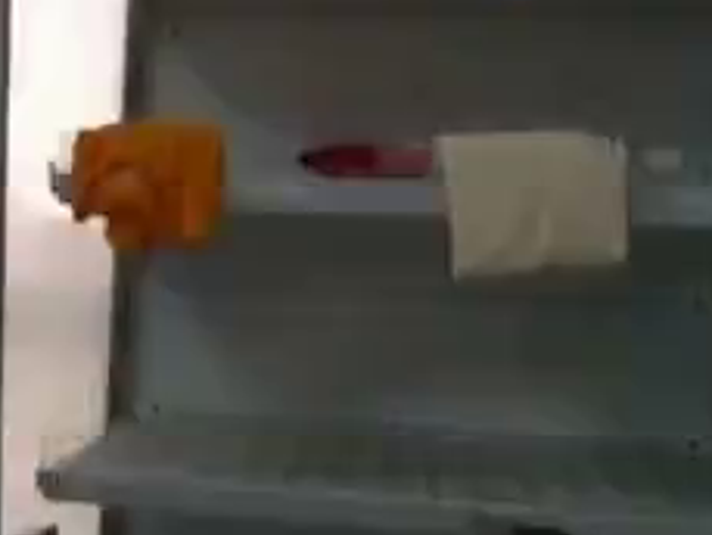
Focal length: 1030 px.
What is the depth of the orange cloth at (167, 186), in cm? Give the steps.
Physical size ≈ 17.9 cm
Edge pixels: (73, 186), (222, 186)
Size in pixels = 222 − 73 = 149 px
Depth = focal length × physical size ÷ size in pixels = 1030 × 17.9 ÷ 149 = 123.7 cm
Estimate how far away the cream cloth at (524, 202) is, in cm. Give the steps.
Physical size ≈ 19.3 cm
Edge pixels: (444, 206), (625, 199)
Size in pixels = √((625 − 444)² + (206 − 199)²) = 181 px
Depth = focal length × physical size ÷ size in pixels = 1030 × 19.3 ÷ 181 = 109.8 cm
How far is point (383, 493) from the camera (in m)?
1.201
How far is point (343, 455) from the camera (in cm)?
135.8
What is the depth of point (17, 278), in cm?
186.8
